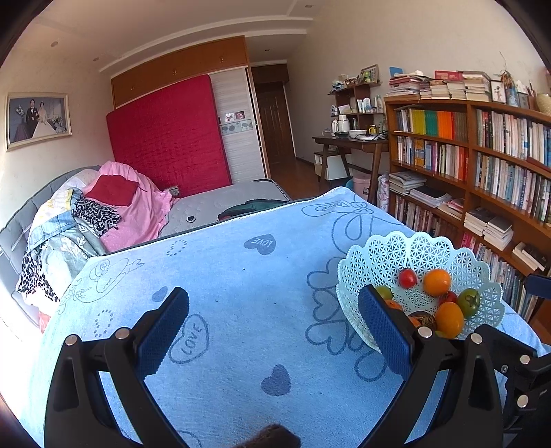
Weighing the surface at (x=304, y=319) against the surface at (x=175, y=105) for camera distance, the nearer is the surface at (x=304, y=319).
The vector from the surface at (x=359, y=105) to the surface at (x=175, y=105) has a length of 2.45 m.
The distance of the surface at (x=407, y=257) from the surface at (x=304, y=319) is about 0.18 m.
The estimated depth of the surface at (x=390, y=114) from the camera is 1.38 m.
Looking through the camera, the surface at (x=367, y=163) is about 2.34 m away.
